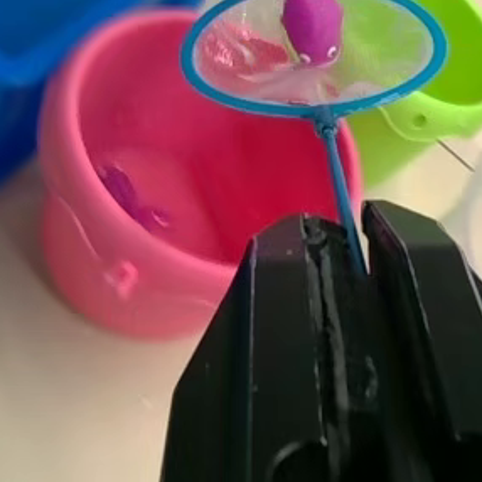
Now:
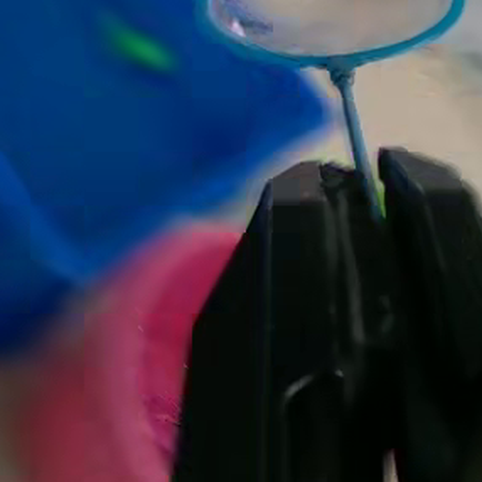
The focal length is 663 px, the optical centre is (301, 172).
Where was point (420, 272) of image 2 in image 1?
on the gripper
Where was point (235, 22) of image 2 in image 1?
out of view
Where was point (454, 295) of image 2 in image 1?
on the gripper
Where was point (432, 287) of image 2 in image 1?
on the gripper
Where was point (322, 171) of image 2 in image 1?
on the gripper
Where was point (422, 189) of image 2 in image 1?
on the gripper
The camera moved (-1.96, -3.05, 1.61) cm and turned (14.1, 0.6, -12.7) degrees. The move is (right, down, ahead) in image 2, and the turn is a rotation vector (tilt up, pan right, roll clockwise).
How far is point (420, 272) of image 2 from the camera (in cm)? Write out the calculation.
In image 1: it moves with the camera, so can't triangulate
Depth ≈ 6.7 cm
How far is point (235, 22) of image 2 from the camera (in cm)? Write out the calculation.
In image 1: out of view, so can't triangulate
Depth ≈ 19.0 cm
